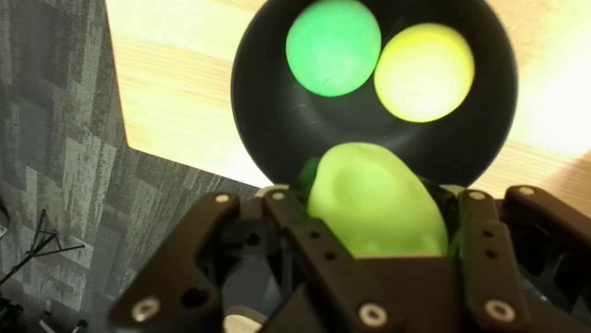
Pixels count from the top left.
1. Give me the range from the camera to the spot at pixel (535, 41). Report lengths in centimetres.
Approx. 21.9 cm
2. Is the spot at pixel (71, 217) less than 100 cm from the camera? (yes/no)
No
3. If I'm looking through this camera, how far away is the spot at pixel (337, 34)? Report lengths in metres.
Approx. 0.191 m
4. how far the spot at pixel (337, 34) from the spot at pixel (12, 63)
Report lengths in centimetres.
Approx. 181.0 cm
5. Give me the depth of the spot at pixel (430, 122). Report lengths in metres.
Approx. 0.252 m
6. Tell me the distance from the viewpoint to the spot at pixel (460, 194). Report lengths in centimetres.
Approx. 12.6 cm
